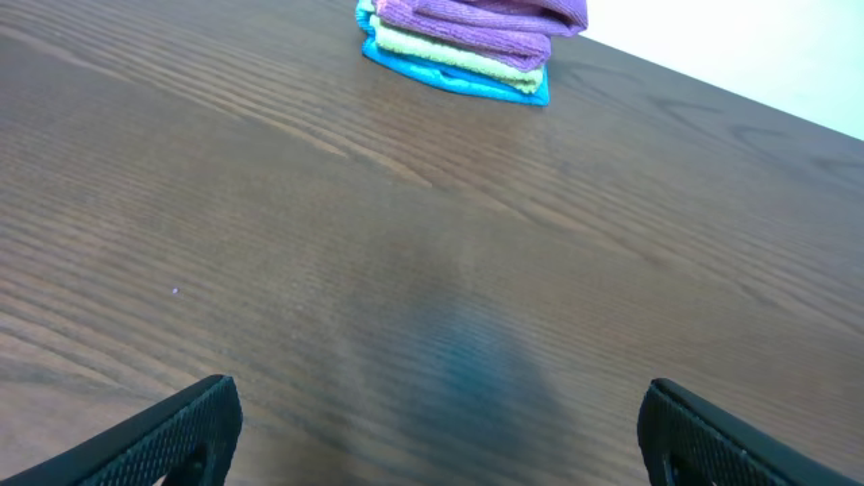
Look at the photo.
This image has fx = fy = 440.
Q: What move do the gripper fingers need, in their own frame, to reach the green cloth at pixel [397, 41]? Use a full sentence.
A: The end effector reaches the green cloth at pixel [397, 41] with its fingertips after moving 3.1 cm to the left, 6.4 cm up and 32.3 cm forward.
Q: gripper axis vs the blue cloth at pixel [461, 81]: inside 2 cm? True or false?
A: false
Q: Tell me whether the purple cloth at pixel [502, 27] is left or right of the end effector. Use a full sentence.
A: To reach the purple cloth at pixel [502, 27], the hand has to go right.
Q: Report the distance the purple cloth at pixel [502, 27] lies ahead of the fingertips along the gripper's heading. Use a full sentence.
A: Along the tool axis, the purple cloth at pixel [502, 27] sits beyond the tool tip by 32.1 cm.
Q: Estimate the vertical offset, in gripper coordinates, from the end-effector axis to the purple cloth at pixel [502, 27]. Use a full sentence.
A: The up/down move of the end effector in its own frame that lines it up with the purple cloth at pixel [502, 27] is 7.4 cm up.
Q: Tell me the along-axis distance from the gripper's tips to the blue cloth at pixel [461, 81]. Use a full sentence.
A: The along-axis distance from the fingertips to the blue cloth at pixel [461, 81] works out to 33.2 cm.
